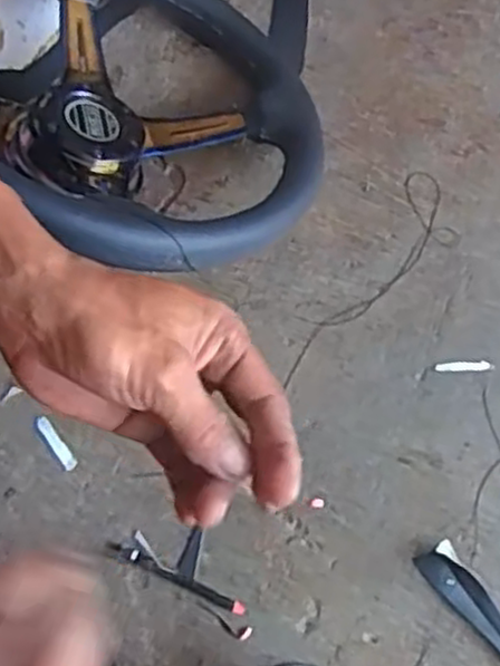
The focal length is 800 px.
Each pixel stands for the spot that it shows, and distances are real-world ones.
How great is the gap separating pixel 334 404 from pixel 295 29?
336 mm

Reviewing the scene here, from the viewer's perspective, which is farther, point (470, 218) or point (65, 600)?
point (470, 218)

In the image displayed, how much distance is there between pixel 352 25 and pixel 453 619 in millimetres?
504

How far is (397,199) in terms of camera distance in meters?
0.660

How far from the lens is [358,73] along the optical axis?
69.5cm

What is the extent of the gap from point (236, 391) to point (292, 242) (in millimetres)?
302

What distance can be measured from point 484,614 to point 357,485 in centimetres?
12.0

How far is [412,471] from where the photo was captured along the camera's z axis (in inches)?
23.51

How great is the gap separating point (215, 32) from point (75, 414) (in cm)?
42.9

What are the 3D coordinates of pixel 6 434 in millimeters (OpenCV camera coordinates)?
(-183, 75, 613)

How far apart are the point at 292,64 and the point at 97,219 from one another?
28.2cm

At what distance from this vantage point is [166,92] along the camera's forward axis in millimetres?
691

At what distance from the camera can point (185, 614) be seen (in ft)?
1.887

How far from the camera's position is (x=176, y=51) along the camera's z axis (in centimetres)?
69.9

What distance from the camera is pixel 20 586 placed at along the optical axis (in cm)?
21.7

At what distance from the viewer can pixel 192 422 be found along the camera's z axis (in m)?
0.348

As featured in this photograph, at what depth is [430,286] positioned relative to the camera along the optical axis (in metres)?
0.636

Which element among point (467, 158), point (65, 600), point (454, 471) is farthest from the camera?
point (467, 158)

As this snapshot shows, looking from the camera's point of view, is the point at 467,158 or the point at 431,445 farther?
the point at 467,158

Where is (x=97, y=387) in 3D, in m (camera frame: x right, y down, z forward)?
(-0.064, 0.023, 0.344)

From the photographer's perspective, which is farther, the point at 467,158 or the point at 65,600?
the point at 467,158

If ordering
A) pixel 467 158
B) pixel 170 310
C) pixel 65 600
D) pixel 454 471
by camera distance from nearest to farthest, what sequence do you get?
pixel 65 600
pixel 170 310
pixel 454 471
pixel 467 158

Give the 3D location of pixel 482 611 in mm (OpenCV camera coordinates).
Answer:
(160, 190, 566)
